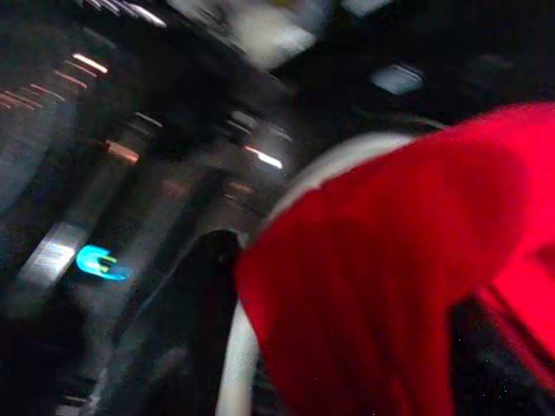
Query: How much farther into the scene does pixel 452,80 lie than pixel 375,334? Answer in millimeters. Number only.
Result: 217
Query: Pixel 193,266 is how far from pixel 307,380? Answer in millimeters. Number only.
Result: 32
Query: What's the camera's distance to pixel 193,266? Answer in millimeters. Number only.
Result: 72
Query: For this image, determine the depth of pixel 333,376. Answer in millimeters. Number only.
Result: 67
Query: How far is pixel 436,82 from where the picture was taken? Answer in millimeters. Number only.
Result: 289
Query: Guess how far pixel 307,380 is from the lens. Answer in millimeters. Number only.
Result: 69
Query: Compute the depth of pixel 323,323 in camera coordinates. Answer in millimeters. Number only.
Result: 68
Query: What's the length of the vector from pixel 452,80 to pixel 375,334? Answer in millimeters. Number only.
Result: 276
